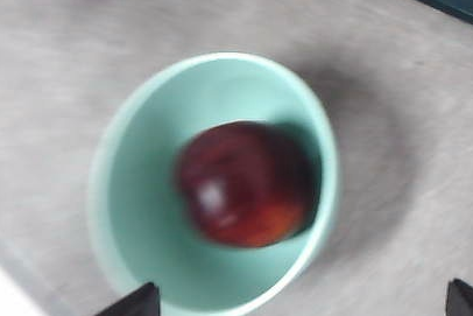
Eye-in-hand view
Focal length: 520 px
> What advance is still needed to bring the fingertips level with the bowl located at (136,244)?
0.129 metres
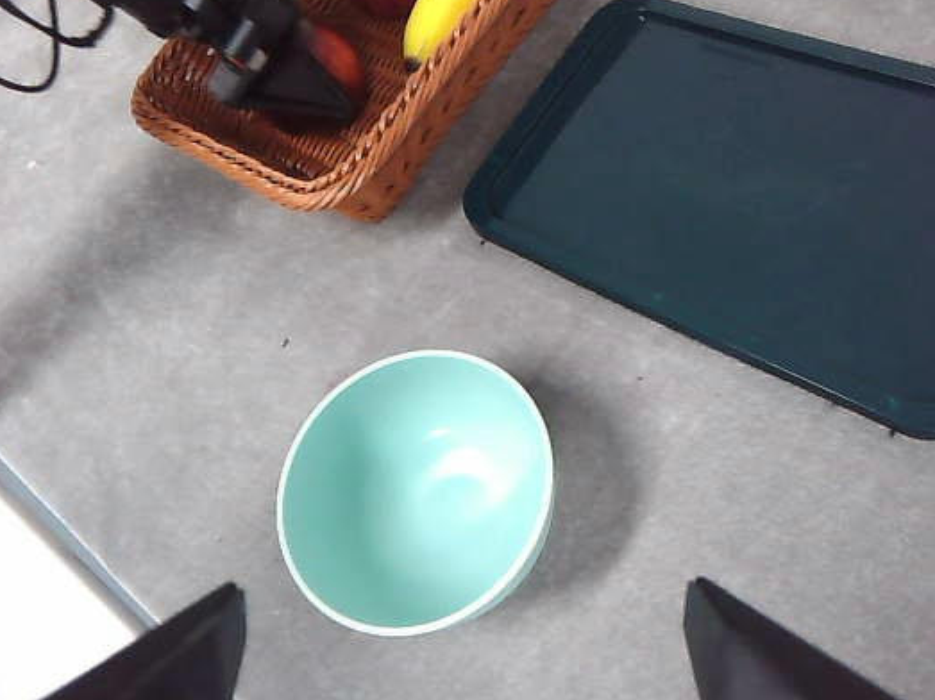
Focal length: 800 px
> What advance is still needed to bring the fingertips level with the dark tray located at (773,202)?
0.279 metres
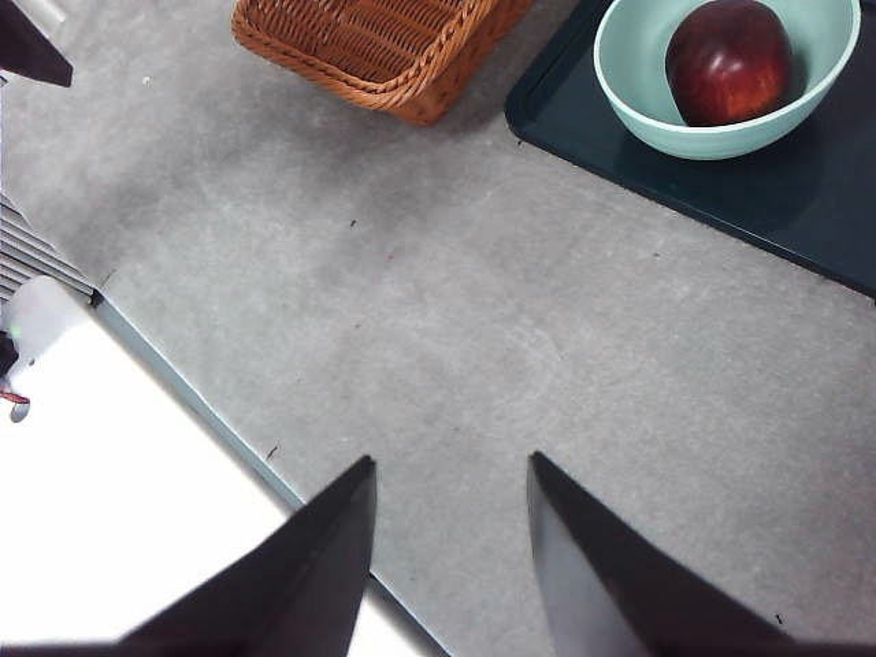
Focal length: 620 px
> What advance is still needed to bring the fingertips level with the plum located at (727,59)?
0.221 metres
